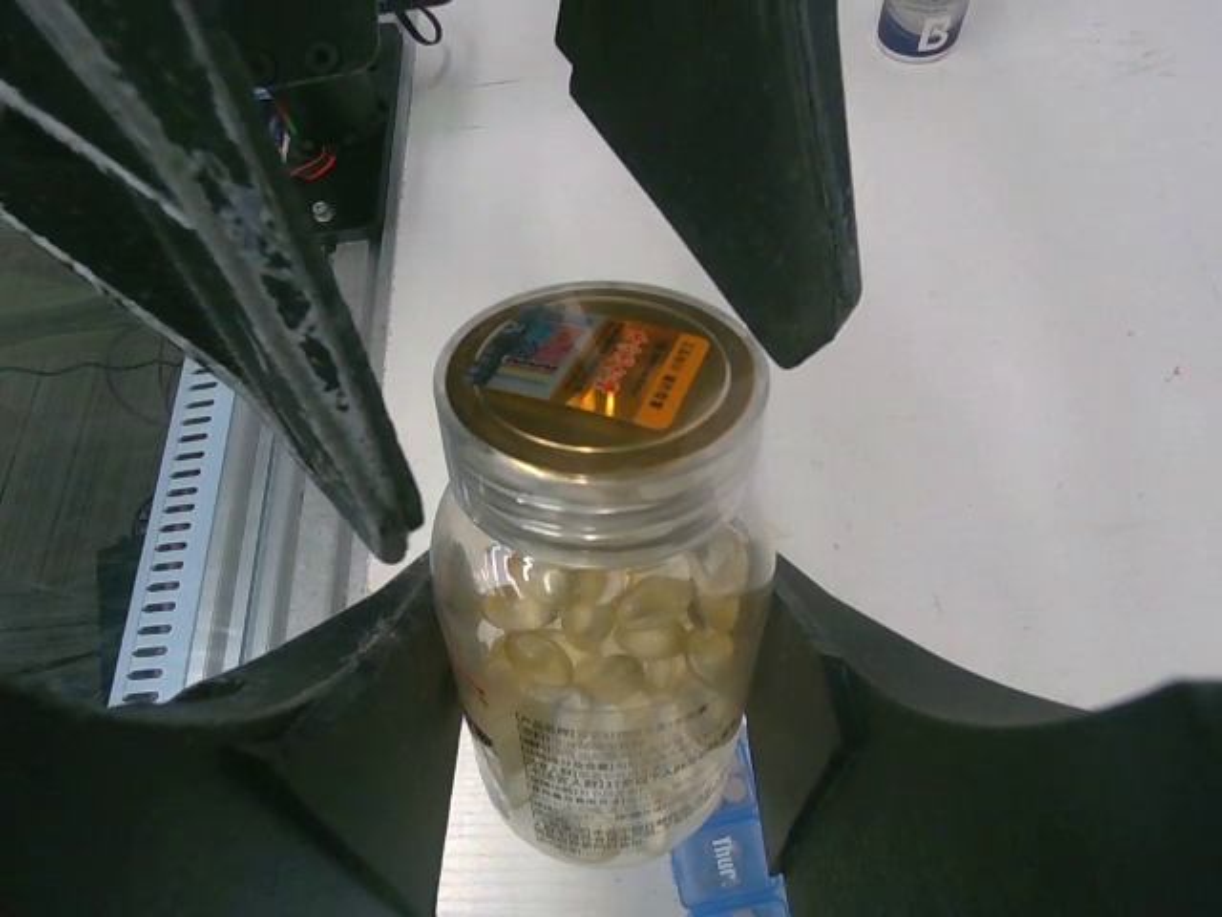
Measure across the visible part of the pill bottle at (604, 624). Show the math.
Real size ≈ 9.0 cm
Edge pixels: (593, 283), (612, 862)
Size in pixels = √((612 − 593)² + (862 − 283)²) = 579 px
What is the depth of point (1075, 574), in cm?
33.0
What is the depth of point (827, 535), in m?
0.351
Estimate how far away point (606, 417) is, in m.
0.084
